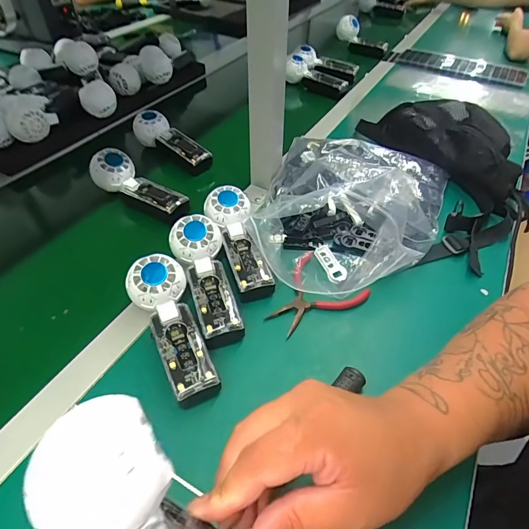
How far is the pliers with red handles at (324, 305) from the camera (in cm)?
44.9
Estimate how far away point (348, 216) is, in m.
0.493
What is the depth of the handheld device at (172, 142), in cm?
66.7
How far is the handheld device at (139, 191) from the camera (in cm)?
56.1
